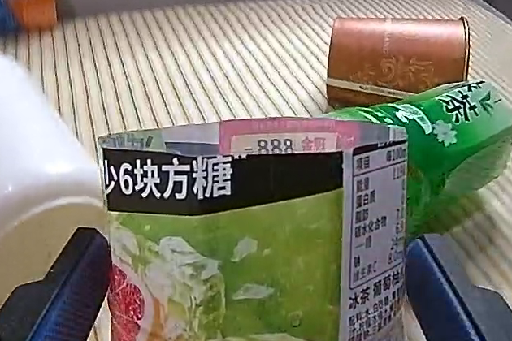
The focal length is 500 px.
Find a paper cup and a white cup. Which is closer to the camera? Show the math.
Paper cup: at (379, 59), depth: about 29.1 cm
White cup: at (9, 179), depth: about 15.0 cm
Compare the depths: 15.0 < 29.1
Closer to the camera: white cup
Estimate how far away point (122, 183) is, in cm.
9.9
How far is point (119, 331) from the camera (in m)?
0.103
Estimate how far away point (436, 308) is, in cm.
9.5
